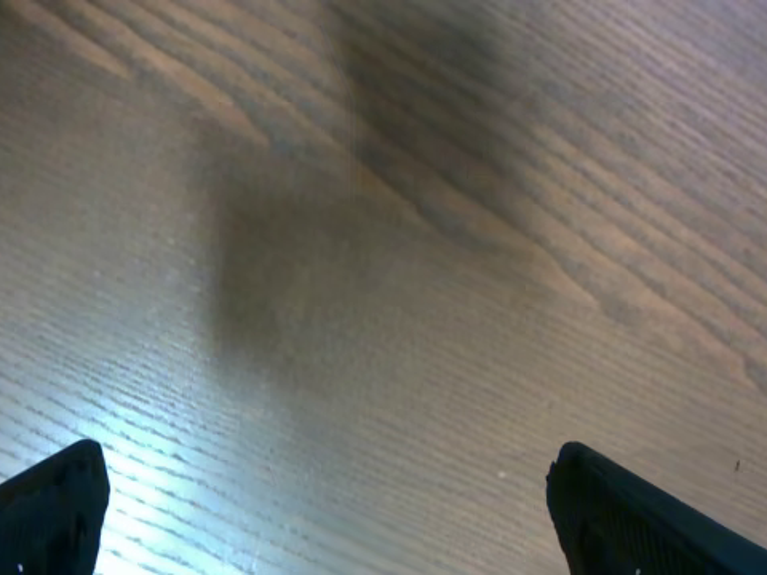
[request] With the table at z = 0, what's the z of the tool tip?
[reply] 11.5 centimeters
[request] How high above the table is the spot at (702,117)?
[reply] 0.0 centimeters
